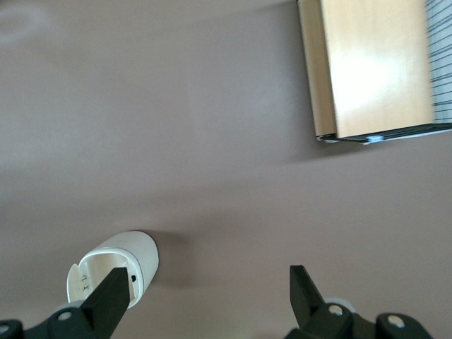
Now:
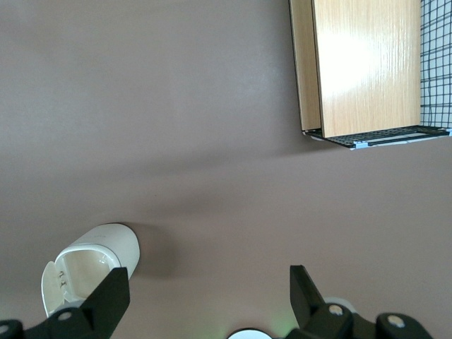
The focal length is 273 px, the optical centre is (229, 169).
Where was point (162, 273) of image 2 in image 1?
[181, 282]
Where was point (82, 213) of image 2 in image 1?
[105, 221]
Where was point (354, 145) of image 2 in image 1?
[367, 140]
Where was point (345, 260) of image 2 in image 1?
[366, 268]
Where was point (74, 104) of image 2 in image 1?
[100, 117]
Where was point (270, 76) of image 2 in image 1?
[283, 85]
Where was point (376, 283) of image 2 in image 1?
[402, 293]
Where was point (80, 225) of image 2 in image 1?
[102, 233]
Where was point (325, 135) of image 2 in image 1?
[339, 136]
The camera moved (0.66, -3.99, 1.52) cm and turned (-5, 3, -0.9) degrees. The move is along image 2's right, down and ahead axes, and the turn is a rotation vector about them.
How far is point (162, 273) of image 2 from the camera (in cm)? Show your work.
In image 1: (181, 282)
Lens distortion: small
Without the rotation = (181, 282) rotated by (5, -3, 0.9) degrees = (166, 255)
Parallax in y = 255 - 273 = -18 px
Pixels from centre = 255 - 169 = 86 px
Depth = (focal length · move down - pixels from centre · move ahead) / parallax = (273 · (-3.99) - 86 · 1.52) / (-18) = (-1089.27 - 130.72) / (-18) = -1219.99 / (-18) = 67.8 cm
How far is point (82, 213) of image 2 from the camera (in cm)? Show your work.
In image 1: (105, 221)
Lens distortion: small
Without the rotation = (105, 221) rotated by (5, -3, 0.9) degrees = (88, 196)
Parallax in y = 196 - 213 = -17 px
Pixels from centre = 196 - 169 = 27 px
Depth = (focal length · move down - pixels from centre · move ahead) / parallax = (273 · (-3.99) - 27 · 1.52) / (-17) = (-1089.27 - 41.04) / (-17) = -1130.31 / (-17) = 66.5 cm
